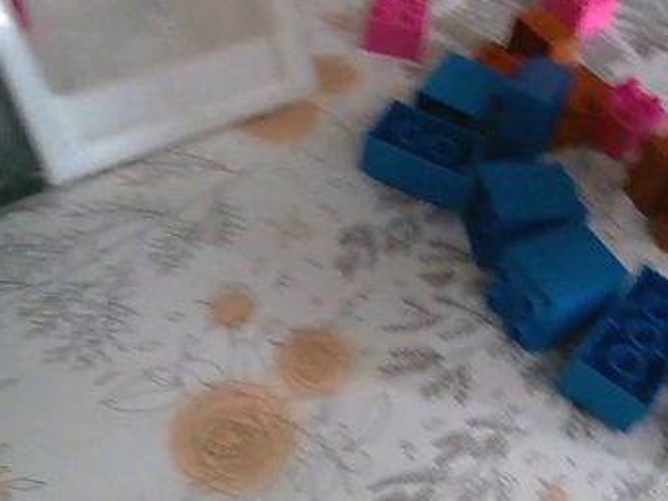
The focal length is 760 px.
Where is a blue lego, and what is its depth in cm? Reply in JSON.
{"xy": [616, 373], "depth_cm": 27.2}
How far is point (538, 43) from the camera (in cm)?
38.4
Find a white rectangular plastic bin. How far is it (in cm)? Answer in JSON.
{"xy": [162, 38], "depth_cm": 37.5}
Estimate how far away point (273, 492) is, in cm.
24.4
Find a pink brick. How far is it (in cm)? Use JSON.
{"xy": [396, 24], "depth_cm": 38.8}
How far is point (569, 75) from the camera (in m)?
0.335
